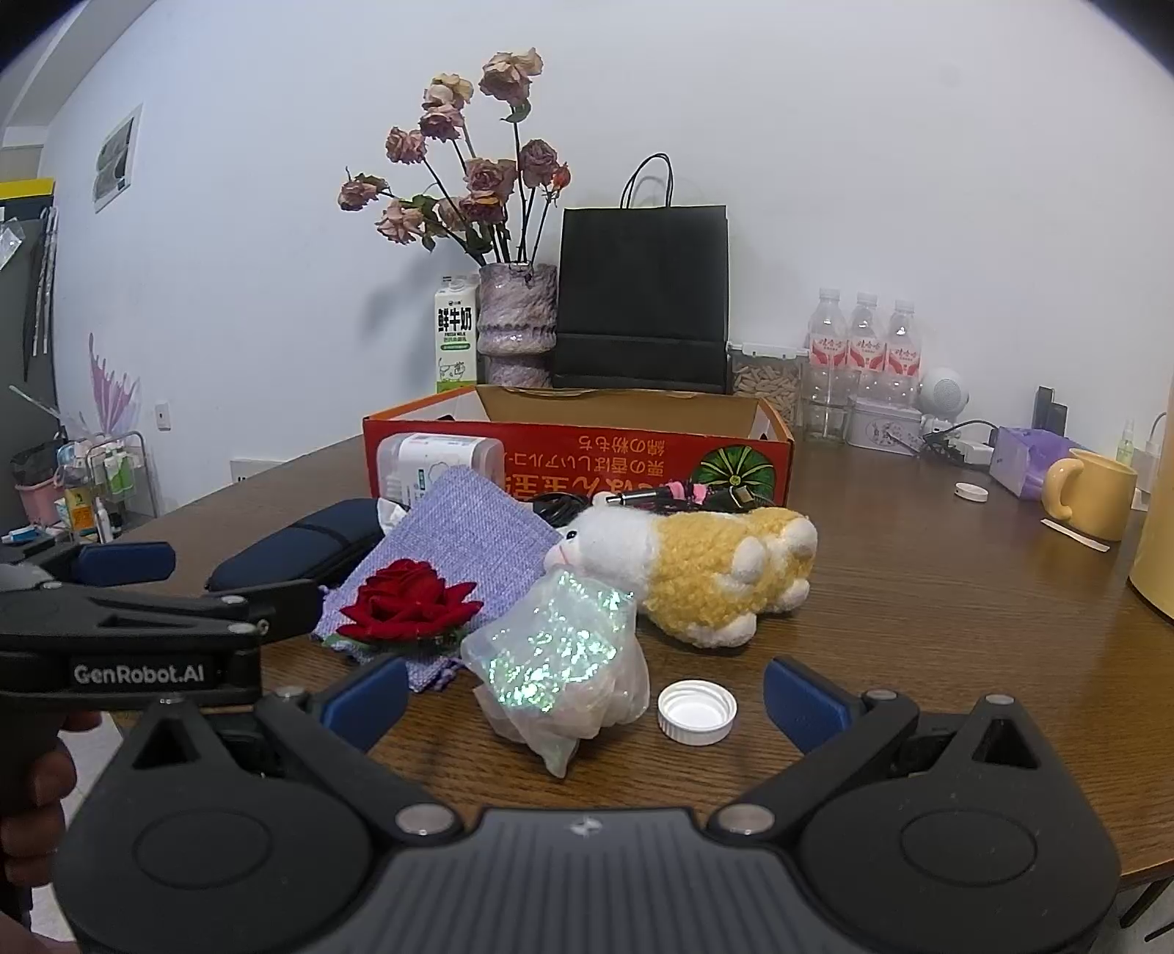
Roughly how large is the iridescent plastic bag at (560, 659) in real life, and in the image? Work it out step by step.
Real span ≈ 5.0 cm
Opposite edges: (516, 603), (612, 725)
Span in the image = √((612 − 516)² + (725 − 603)²) = 155 px
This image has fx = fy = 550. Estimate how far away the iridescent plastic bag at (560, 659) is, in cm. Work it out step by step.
Depth = focal length × real span / span in the image = 550 × 5.0 / 155 = 17.7 cm
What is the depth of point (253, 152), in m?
0.93
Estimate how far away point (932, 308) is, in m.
0.70
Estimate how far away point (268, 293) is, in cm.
105.9
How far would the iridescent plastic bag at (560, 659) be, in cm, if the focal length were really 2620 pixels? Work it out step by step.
Depth = focal length × real span / span in the image = 2620 × 5.0 / 155 = 84.5 cm
